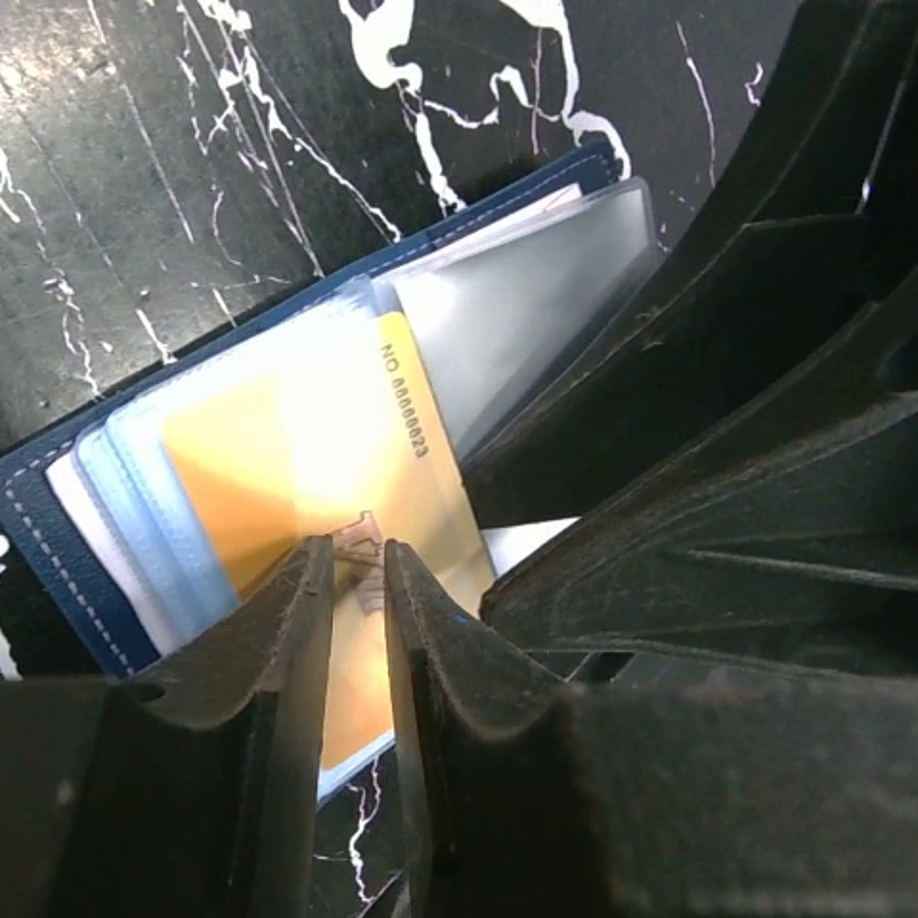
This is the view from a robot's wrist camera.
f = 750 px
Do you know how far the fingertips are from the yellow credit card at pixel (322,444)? ~2.3 cm
